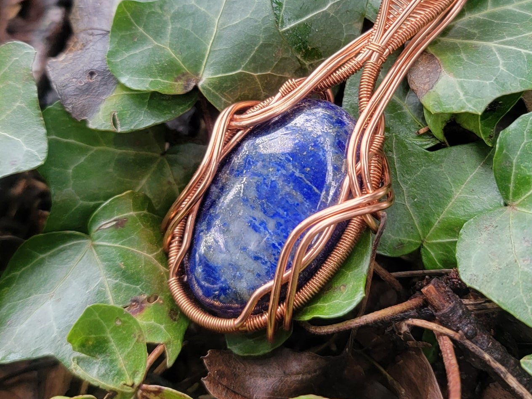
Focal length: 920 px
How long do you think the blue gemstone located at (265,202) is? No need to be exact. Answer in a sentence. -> The maximum extent of the blue gemstone located at (265,202) is roughly 3 cm.
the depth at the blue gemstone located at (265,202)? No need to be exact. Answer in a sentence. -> Along the camera's viewing axis, the blue gemstone located at (265,202) is 13 cm out.
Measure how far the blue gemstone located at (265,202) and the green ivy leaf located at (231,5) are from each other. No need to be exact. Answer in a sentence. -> As the crow flies, the blue gemstone located at (265,202) to the green ivy leaf located at (231,5) is 3 cm.
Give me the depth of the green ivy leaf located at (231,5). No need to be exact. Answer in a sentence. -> From where the picture was taken, the green ivy leaf located at (231,5) is about 13 cm away.
